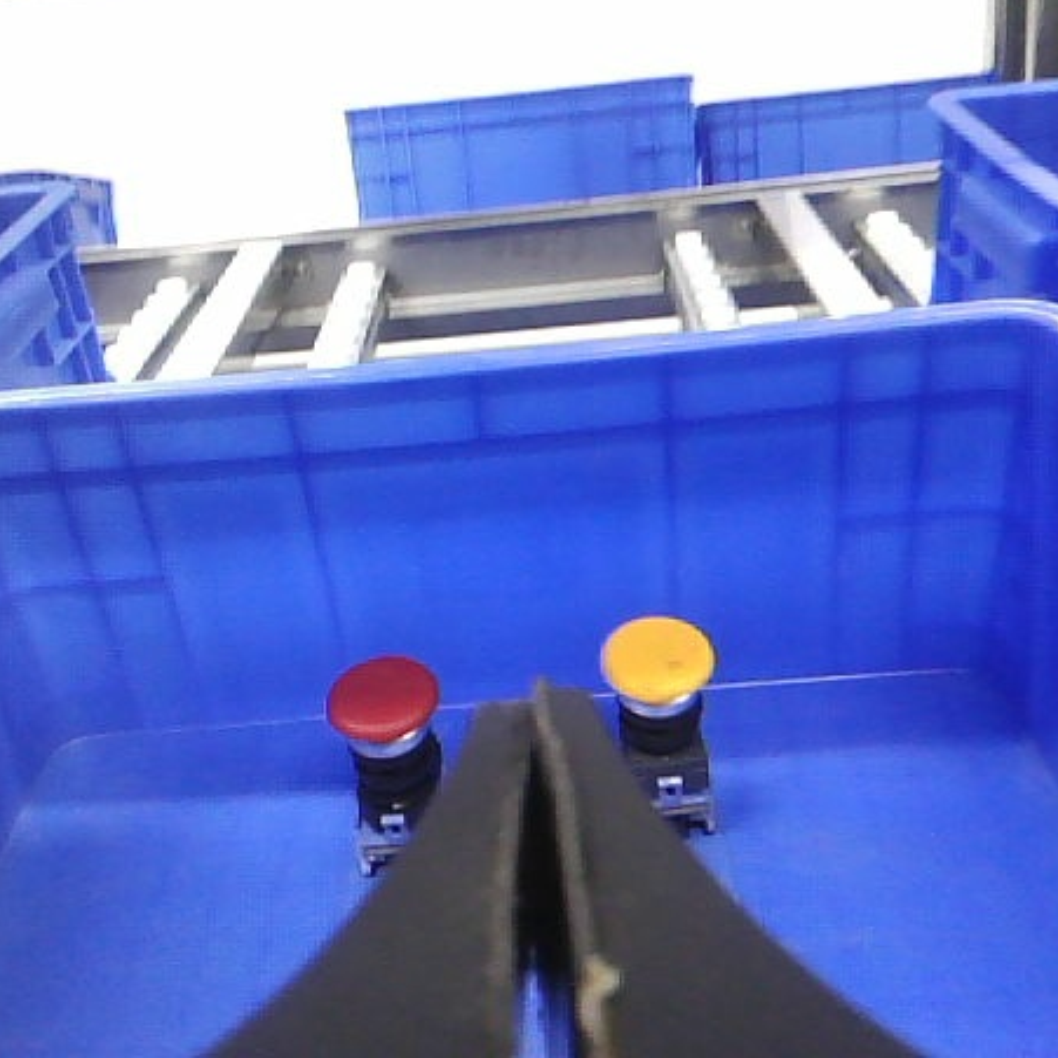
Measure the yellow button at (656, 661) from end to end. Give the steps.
True size ≈ 3.8 cm
Edge pixels: (601, 661), (714, 661)
Size in pixels = 714 - 601 = 113 px
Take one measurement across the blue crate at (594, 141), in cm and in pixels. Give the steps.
True size ≈ 42.8 cm
Edge pixels: (354, 166), (692, 131)
Size in pixels = √((692 - 354)² + (166 - 131)²) = 340 px
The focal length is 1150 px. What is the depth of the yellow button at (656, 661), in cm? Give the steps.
Depth = focal length · true size / size in pixels = 1150 · 3.8 / 113 = 38.7 cm
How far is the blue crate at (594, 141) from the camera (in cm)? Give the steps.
Depth = focal length · true size / size in pixels = 1150 · 42.8 / 340 = 144.8 cm
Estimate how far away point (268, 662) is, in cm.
48.6
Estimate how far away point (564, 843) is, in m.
0.085
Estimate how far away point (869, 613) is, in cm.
47.3
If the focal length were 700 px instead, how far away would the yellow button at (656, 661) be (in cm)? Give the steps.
Depth = focal length · true size / size in pixels = 700 · 3.8 / 113 = 23.5 cm
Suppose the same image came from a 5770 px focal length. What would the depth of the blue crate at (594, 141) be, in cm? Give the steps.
Depth = focal length · true size / size in pixels = 5770 · 42.8 / 340 = 726.3 cm
